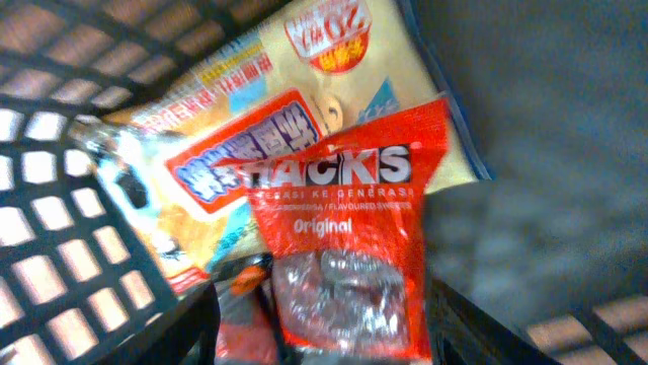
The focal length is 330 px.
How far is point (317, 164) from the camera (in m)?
0.16
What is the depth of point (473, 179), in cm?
18.3
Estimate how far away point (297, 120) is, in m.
0.17
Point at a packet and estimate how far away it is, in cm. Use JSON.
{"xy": [322, 71], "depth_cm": 15.9}
